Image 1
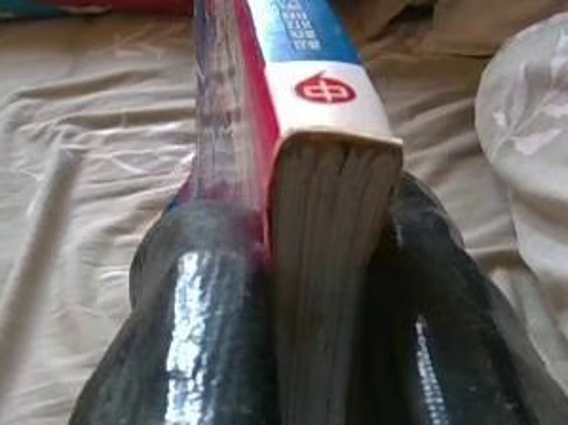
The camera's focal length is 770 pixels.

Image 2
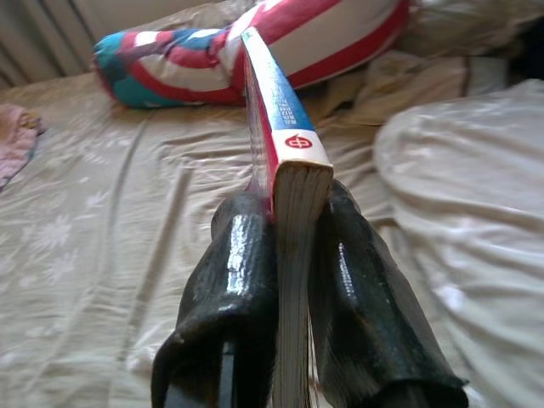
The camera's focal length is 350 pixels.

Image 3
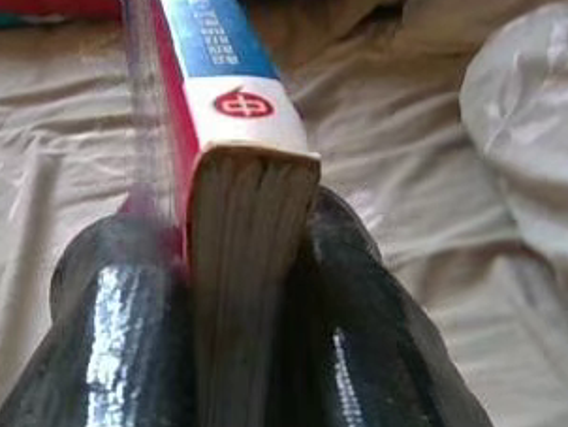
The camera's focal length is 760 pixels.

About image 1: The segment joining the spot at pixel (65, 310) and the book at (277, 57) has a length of 53 cm.
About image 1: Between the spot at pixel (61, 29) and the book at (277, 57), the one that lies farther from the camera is the spot at pixel (61, 29).
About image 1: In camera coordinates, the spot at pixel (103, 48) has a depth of 88 cm.
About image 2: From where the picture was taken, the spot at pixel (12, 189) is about 82 cm away.
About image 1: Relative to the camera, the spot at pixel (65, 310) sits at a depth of 58 cm.
